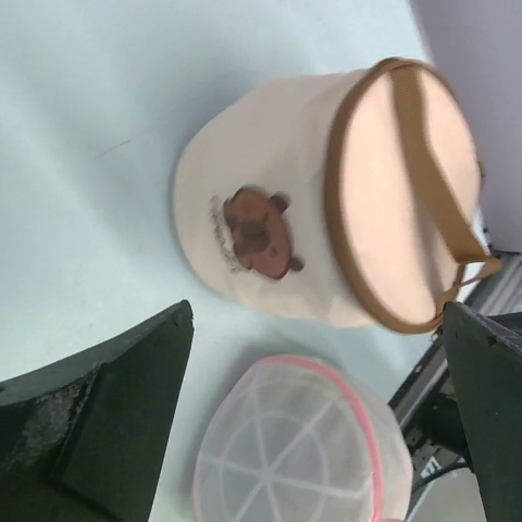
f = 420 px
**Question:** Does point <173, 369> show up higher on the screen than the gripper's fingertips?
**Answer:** No.

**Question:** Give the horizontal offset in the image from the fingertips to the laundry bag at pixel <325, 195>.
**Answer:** For the laundry bag at pixel <325, 195>: 0.004 m right.

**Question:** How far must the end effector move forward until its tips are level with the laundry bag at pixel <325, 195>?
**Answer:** About 0.077 m, forward only.

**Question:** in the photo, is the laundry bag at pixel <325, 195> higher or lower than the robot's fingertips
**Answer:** The laundry bag at pixel <325, 195> is higher in the photo.

